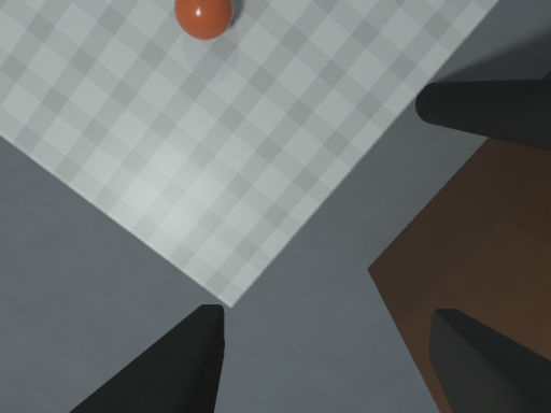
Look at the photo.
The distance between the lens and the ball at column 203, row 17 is 13.5 inches.
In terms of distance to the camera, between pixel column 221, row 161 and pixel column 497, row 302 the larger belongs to pixel column 497, row 302.
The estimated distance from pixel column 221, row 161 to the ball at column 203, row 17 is 4.5 inches.
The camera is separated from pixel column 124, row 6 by 15.0 inches.
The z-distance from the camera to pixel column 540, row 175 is 32.5 inches.
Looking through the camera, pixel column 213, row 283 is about 17.1 inches away.
